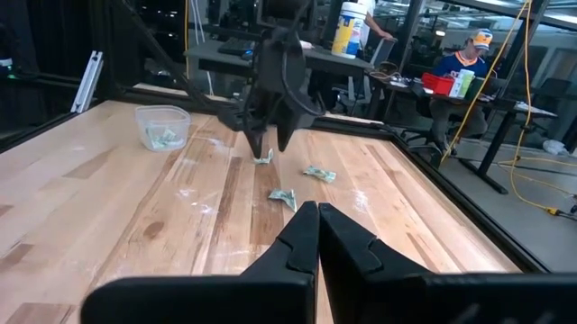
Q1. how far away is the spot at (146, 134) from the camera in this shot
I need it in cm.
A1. 48.8 cm.

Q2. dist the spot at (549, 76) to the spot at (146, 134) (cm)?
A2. 462.1 cm.

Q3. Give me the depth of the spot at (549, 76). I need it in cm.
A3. 350.7 cm.

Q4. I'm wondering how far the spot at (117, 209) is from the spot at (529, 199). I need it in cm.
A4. 325.0 cm.

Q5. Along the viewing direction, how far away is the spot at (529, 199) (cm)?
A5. 259.8 cm.

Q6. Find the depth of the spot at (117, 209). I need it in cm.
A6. 35.4 cm.

